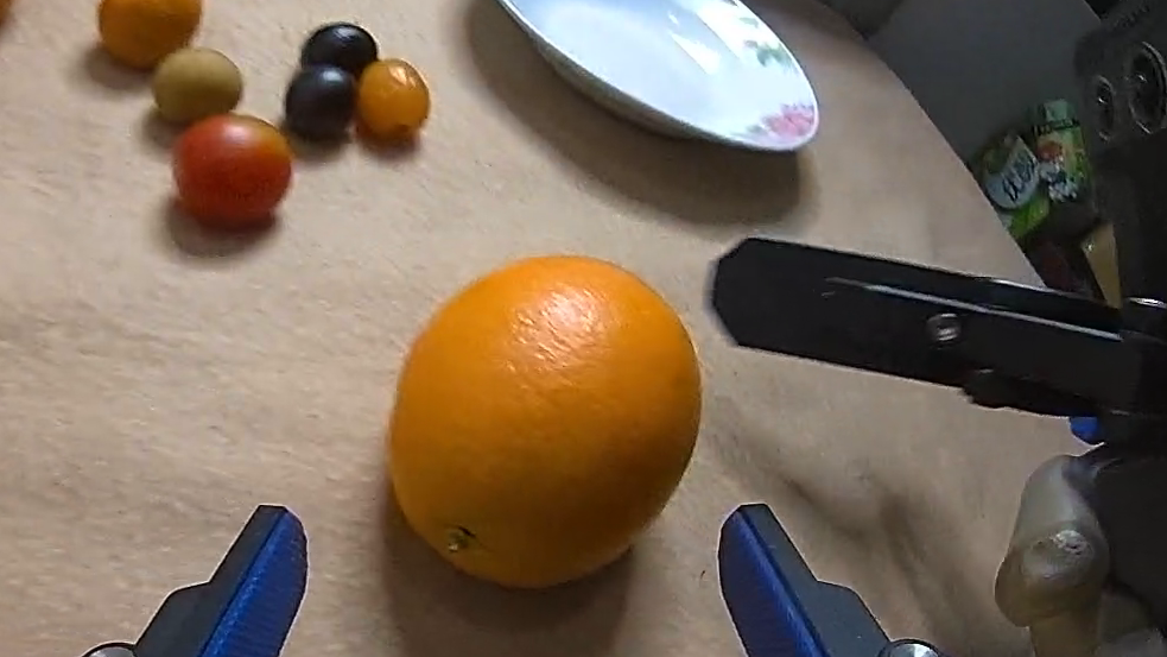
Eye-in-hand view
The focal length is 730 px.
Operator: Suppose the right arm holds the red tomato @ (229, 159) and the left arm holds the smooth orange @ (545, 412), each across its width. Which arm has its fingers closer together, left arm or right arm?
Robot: Right arm.
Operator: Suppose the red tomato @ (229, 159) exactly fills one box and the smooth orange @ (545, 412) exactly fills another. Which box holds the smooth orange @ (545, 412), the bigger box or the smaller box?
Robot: The bigger box.
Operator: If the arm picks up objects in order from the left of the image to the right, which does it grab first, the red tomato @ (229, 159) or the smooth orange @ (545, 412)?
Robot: The red tomato.
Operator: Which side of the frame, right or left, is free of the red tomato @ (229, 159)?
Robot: Right.
